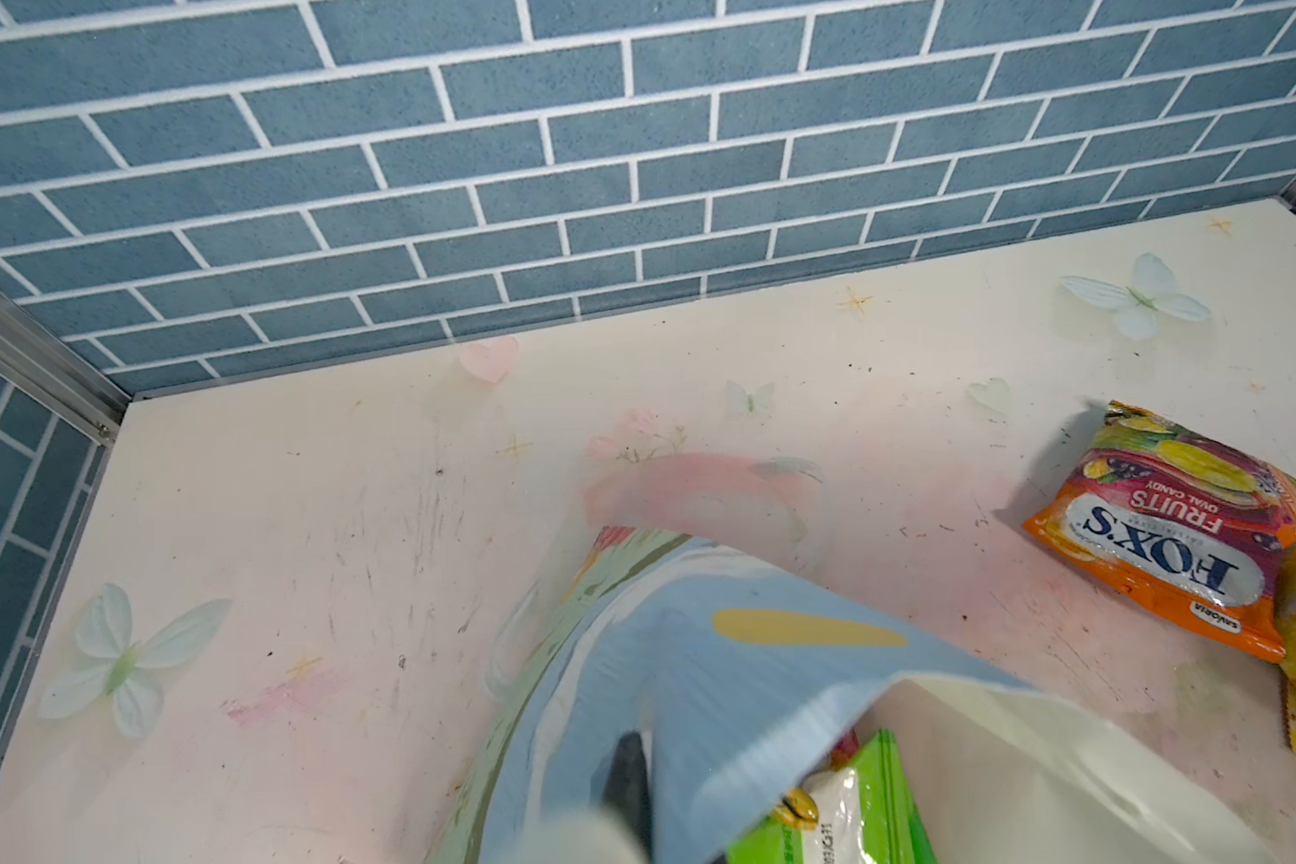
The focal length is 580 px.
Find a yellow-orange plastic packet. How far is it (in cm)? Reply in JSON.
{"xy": [1175, 515], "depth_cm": 36.2}
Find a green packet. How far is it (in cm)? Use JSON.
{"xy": [869, 851], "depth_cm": 18.8}
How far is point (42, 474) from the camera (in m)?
0.480
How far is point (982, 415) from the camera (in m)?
0.469
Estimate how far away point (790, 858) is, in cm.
19.2
